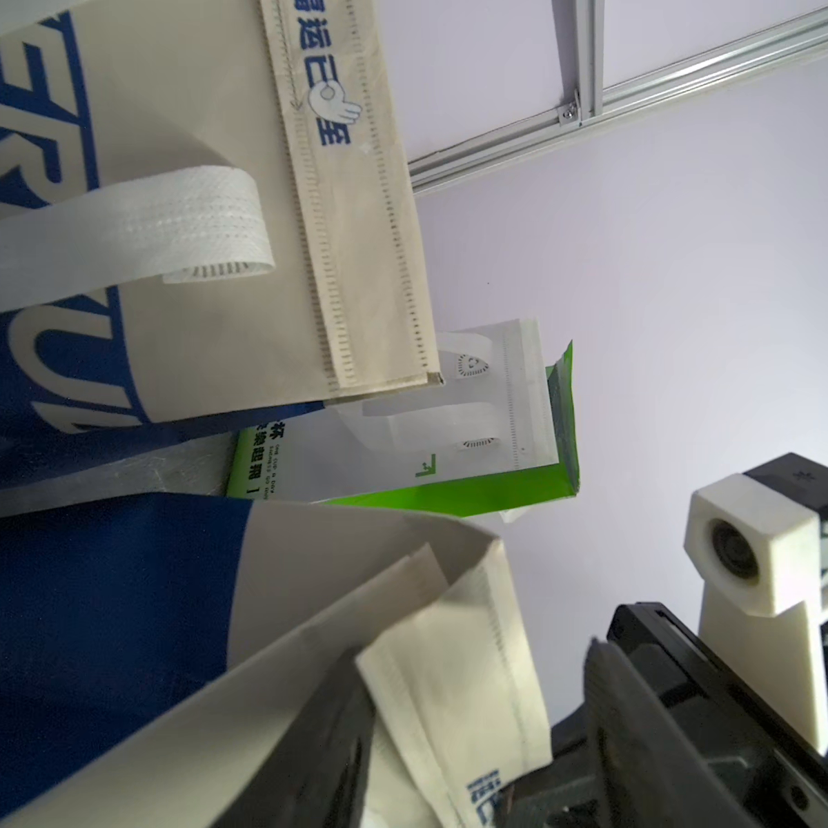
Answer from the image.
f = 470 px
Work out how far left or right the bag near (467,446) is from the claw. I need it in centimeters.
0.2 cm to the left
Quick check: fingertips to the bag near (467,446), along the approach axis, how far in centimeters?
about 21.7 cm
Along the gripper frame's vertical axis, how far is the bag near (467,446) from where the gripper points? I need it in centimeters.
8.1 cm down
